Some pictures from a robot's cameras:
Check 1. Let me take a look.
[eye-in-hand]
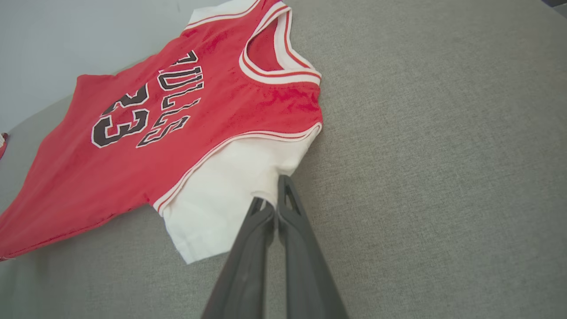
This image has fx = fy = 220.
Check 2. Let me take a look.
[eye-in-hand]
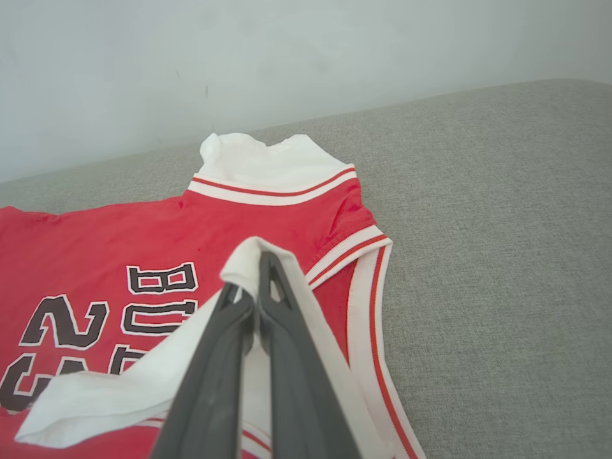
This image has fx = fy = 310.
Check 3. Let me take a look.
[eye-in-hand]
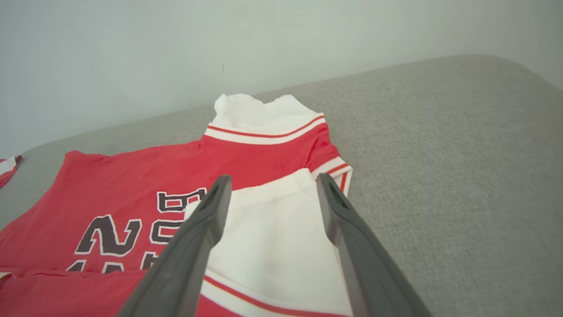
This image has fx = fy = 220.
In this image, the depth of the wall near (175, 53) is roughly 46 cm.
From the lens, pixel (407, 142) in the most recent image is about 23 cm away.
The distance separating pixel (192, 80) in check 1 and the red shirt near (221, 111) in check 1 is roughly 8 cm.
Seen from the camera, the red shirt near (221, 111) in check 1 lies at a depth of 23 cm.
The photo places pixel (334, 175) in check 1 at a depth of 19 cm.
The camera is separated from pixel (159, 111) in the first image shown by 26 cm.
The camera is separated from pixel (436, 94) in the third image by 27 cm.
